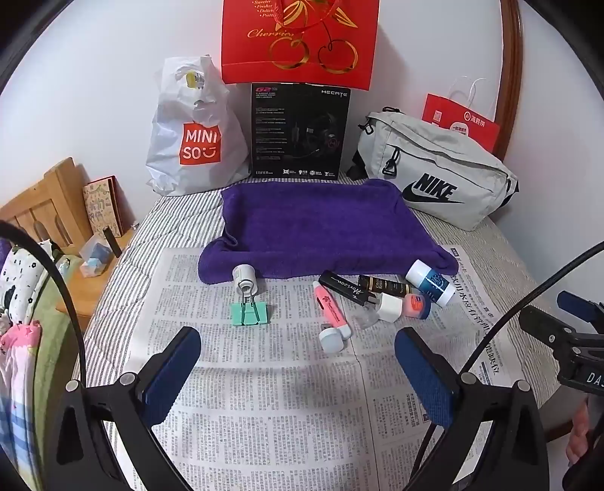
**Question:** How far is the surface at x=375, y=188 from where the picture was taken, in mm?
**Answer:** 453 millimeters

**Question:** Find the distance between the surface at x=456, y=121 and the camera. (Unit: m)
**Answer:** 0.405 meters

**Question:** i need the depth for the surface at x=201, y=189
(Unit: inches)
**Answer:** 18.5 inches

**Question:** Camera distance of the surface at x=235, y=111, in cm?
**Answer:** 44.3 centimeters

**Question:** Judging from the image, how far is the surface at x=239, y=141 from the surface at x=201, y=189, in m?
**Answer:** 0.136 meters

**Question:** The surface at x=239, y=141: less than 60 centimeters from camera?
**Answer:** yes

